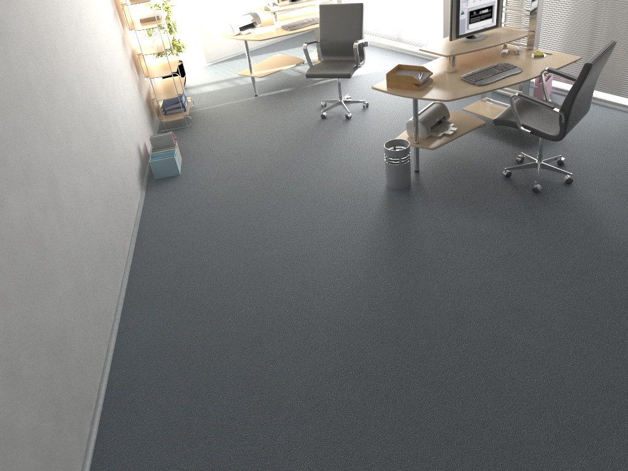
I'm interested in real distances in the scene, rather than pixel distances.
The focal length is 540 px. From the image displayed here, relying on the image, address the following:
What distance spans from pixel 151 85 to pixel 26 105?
12.4ft

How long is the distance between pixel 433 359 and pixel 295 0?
5124 millimetres

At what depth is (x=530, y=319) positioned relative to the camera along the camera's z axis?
3.22 metres

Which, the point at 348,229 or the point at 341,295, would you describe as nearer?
the point at 341,295

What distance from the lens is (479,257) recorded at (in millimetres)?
3724

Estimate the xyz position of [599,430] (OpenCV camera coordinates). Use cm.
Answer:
(136, 93, 260)

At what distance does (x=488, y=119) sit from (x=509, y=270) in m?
2.31

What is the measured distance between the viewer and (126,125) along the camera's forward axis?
4.97 m

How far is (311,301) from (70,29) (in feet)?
8.59

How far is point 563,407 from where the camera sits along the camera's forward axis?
2.72 meters

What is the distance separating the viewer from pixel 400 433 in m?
2.72

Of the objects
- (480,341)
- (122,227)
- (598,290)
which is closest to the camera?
(480,341)

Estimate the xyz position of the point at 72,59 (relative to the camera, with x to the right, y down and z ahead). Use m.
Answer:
(-1.71, -1.24, 3.85)

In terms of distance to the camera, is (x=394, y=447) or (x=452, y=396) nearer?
(x=394, y=447)

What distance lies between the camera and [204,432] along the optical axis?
2.87m

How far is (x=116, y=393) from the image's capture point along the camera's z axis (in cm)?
317

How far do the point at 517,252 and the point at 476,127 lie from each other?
4.67ft

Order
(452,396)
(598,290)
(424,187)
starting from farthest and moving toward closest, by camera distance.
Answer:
(424,187) → (598,290) → (452,396)

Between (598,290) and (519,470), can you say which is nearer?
(519,470)

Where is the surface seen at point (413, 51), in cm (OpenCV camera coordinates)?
(131, -243, 716)

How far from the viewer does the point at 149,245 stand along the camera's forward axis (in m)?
4.36

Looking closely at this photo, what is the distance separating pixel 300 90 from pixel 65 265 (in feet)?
14.1

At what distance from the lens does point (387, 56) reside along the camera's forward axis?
286 inches
